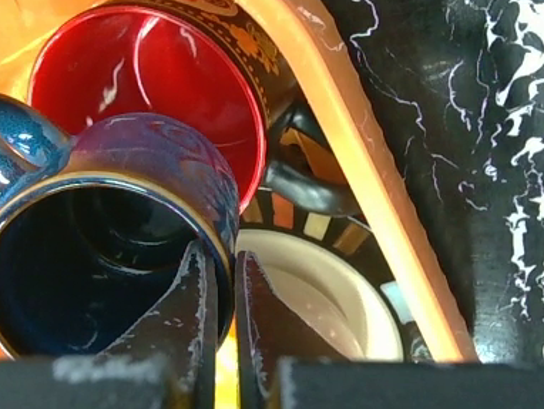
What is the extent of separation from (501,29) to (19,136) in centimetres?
26.1

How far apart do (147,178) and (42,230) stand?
0.148ft

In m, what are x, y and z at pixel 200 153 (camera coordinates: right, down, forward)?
(-0.020, -0.014, 0.154)

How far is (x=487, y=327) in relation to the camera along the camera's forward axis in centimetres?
38.5

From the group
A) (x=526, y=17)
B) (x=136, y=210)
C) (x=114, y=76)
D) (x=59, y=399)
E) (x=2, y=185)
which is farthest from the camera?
(x=526, y=17)

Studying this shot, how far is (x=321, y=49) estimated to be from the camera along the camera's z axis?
0.17 meters

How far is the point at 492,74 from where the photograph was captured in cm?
31.3

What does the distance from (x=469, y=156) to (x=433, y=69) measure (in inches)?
2.23

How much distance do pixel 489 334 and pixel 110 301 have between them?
298mm

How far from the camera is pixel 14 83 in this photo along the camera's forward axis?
1.136 ft

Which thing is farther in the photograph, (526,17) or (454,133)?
(454,133)

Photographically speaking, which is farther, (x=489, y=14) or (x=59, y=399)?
(x=489, y=14)

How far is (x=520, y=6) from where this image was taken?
295 millimetres

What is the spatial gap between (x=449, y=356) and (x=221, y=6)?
16.0 centimetres

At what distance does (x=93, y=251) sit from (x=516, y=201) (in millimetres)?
264

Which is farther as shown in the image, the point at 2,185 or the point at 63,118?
the point at 63,118

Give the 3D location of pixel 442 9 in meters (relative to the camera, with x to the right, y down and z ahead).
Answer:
(0.092, -0.106, 0.304)

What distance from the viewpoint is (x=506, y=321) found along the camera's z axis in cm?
38.0

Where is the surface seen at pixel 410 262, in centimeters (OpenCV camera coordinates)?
(4.5, 1.9, 18.4)

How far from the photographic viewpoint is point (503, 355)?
39.3cm

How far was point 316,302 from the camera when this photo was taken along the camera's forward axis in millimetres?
301

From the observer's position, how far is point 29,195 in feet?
0.40

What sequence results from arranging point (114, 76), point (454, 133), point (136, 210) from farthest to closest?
point (454, 133) → point (114, 76) → point (136, 210)
